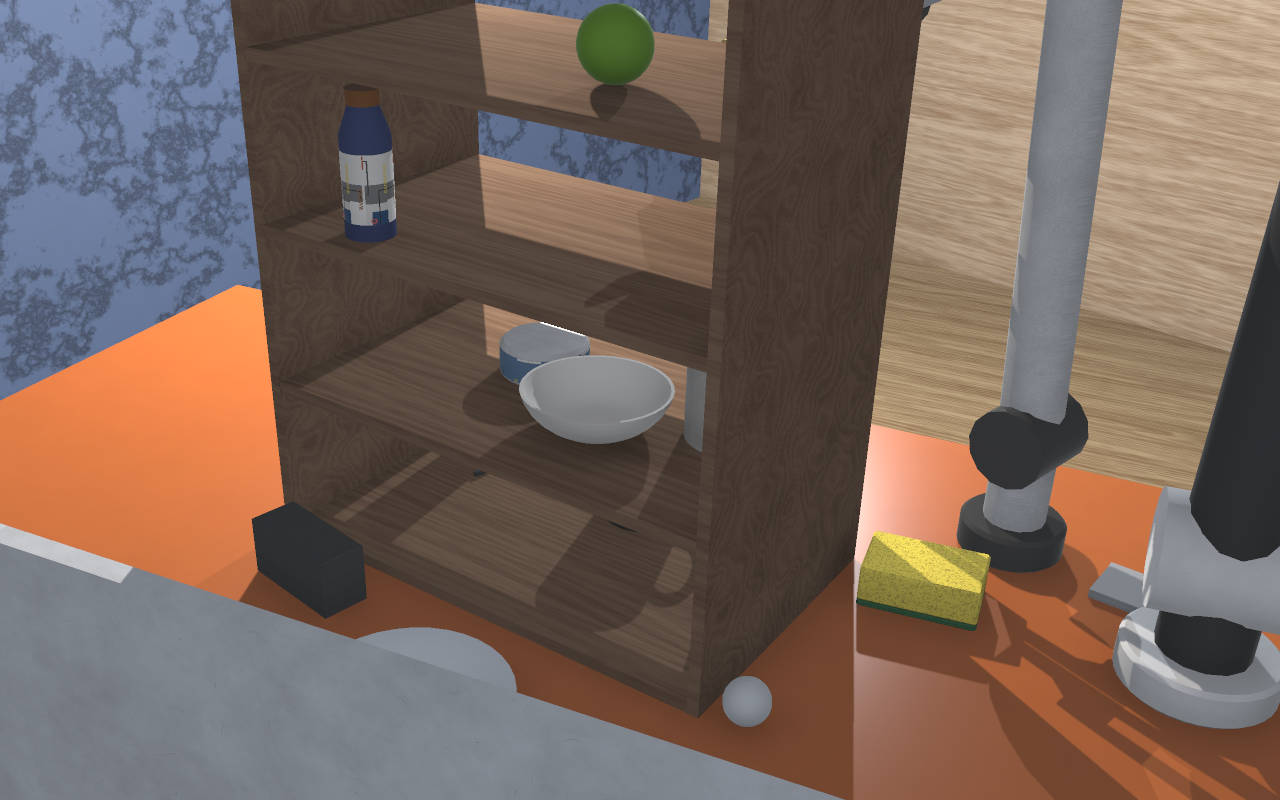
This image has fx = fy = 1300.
Camera distance of the bowl at [596, 397]? In cm, please. Just the number. 117.2
In this picture, how far from the camera is the block at [309, 559]? In cm, please. Just the number. 113.1
From where this photo was taken, how far away is the can at [537, 348]? In cm, please. Just the number. 119.9
Which of the surface at [69, 513] or the ball at [747, 701] is the shorter distance from the camera? ball at [747, 701]
